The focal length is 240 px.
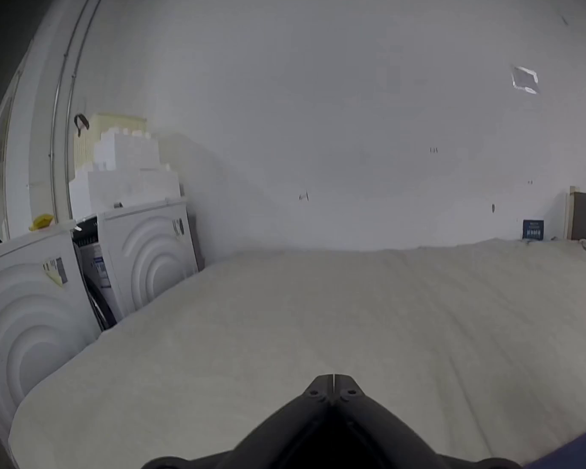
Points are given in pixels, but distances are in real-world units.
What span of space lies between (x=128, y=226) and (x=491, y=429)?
1.101 meters

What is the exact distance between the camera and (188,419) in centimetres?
25.7

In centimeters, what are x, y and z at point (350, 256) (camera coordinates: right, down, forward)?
(23.3, 8.6, 96.1)

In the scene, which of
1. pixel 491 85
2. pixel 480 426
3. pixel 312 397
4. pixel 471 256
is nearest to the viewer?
pixel 312 397

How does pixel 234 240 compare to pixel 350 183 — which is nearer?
pixel 350 183

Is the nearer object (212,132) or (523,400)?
(523,400)

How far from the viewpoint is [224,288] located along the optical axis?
753mm

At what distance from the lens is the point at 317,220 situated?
1171 millimetres

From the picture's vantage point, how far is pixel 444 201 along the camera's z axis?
3.338 ft

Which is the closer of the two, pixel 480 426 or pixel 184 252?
pixel 480 426

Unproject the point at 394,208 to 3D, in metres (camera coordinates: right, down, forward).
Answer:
(0.475, -0.135, 1.080)

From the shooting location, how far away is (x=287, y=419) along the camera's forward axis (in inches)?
2.59

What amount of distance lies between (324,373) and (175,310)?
0.487 metres

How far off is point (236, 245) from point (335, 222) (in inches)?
20.96

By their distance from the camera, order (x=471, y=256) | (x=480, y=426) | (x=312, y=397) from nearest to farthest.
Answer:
1. (x=312, y=397)
2. (x=480, y=426)
3. (x=471, y=256)

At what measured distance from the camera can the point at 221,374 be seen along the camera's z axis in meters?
0.354

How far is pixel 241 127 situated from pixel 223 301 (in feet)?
2.967

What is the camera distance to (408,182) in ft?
3.430

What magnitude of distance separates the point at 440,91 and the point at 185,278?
5.068ft

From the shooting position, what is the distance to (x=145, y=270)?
0.857 meters

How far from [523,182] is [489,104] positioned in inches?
18.12

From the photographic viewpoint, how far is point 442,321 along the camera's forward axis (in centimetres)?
39.9

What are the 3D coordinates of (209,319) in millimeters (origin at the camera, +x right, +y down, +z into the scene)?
(-209, 200, 547)
